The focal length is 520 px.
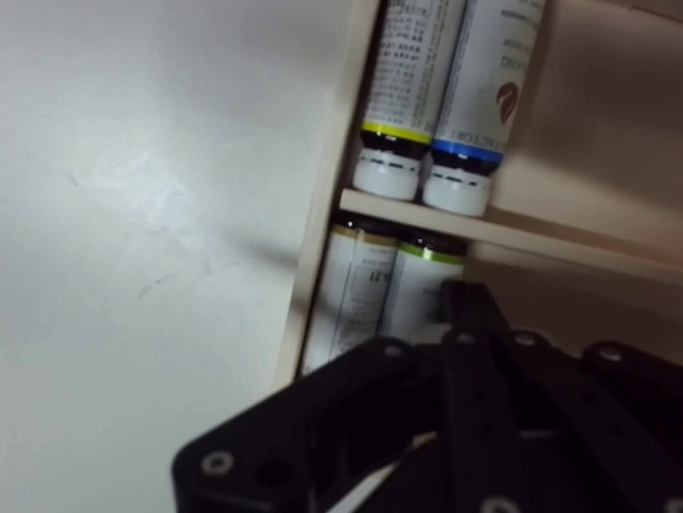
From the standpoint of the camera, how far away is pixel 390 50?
0.16 metres

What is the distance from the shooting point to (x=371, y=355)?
4.62 inches

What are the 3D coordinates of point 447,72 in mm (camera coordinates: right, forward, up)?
(32, 157, 56)

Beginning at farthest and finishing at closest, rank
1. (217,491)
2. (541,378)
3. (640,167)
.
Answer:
(640,167)
(541,378)
(217,491)

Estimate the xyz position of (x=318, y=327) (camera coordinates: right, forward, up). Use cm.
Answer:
(-0.8, 17.4, -2.4)

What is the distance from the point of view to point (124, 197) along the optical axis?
0.638 ft

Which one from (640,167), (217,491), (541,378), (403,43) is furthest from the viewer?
(640,167)

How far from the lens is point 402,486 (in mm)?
84

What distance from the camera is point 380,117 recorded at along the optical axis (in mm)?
158

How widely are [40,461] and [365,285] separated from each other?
15.5 centimetres

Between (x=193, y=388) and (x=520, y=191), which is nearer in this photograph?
(x=520, y=191)

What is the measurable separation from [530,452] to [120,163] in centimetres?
16.6

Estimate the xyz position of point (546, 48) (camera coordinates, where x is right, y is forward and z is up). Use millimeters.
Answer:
(71, 176, 72)

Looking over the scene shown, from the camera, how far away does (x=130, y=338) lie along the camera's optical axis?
0.672 feet

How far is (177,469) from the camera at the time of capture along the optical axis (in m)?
0.08

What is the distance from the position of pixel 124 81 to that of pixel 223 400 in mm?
123

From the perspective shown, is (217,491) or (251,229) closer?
(217,491)

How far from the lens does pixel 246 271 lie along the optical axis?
19.8 centimetres

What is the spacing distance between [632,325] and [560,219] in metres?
0.05

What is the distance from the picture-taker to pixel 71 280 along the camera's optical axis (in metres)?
0.20

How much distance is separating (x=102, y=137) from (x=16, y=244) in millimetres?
52

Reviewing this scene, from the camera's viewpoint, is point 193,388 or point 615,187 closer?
point 615,187

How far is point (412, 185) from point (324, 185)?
1.14 inches
